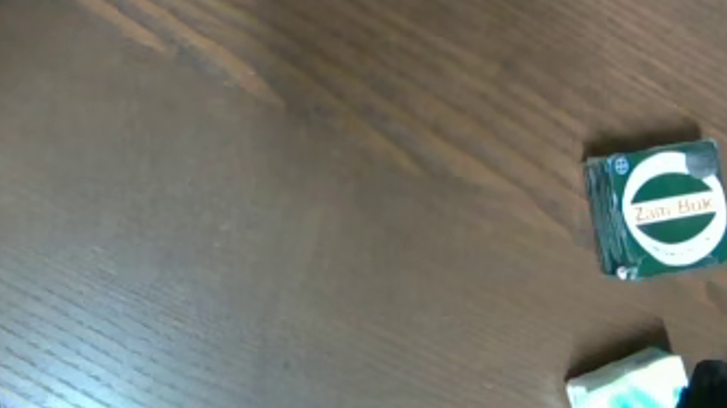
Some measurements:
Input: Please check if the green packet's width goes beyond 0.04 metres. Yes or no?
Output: Yes.
